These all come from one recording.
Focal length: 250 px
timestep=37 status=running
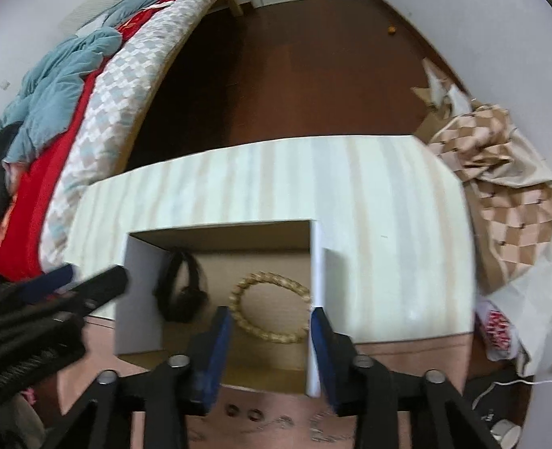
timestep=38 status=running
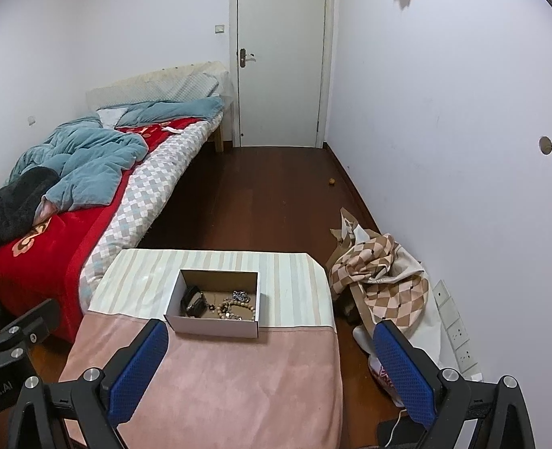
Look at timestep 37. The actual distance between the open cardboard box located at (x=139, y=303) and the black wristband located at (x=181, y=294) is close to 1.9 in.
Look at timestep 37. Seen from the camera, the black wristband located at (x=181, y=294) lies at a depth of 8.3 in.
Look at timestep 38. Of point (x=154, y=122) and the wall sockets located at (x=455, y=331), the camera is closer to the wall sockets located at (x=455, y=331).
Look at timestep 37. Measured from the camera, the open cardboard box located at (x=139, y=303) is 8.2 in away.
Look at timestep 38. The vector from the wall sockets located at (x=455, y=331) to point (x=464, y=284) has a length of 6.5 in.
